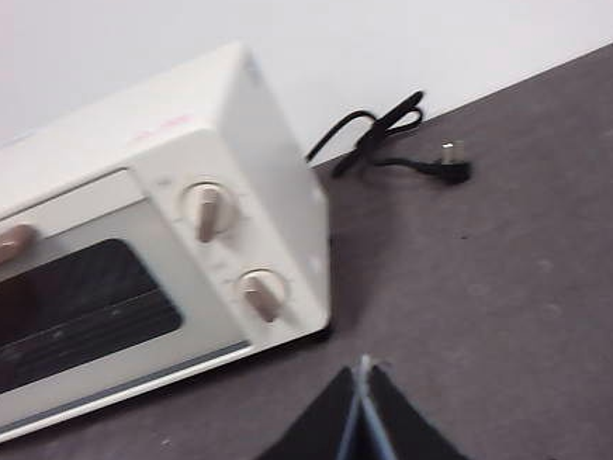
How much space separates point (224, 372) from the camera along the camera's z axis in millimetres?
537

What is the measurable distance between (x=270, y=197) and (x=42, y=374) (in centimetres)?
23.7

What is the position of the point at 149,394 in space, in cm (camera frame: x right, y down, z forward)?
(-13.4, 14.2, 55.5)

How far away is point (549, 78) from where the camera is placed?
0.742m

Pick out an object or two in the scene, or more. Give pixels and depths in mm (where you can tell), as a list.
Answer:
- oven (100, 277)
- plug (443, 163): 627 mm

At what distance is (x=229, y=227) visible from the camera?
434 mm

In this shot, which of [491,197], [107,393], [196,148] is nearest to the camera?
[196,148]

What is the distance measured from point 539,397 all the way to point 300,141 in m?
0.502

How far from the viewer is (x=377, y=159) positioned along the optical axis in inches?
29.49

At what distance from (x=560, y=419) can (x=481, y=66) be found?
50.8cm

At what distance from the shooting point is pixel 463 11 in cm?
72.2

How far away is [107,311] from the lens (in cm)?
48.2

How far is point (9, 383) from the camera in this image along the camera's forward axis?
1.711 feet

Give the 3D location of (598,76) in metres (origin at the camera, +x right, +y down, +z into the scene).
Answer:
(0.325, -0.171, 0.693)

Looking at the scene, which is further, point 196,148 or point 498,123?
point 498,123

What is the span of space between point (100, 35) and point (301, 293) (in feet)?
1.442

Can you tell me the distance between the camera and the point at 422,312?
0.489m

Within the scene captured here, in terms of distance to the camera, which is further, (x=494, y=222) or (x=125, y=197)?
(x=494, y=222)
